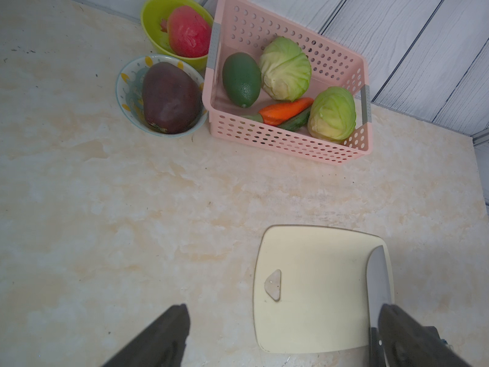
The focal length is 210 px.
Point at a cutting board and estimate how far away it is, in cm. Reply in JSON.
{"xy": [316, 320], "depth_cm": 35.1}
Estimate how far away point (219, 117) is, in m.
0.296
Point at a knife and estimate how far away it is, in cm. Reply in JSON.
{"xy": [377, 276], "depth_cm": 41.7}
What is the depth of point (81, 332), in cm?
24.6
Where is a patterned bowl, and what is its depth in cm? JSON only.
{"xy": [131, 77], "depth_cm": 28.7}
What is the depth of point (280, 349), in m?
0.321
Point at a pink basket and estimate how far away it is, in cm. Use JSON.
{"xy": [245, 28], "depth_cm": 37.4}
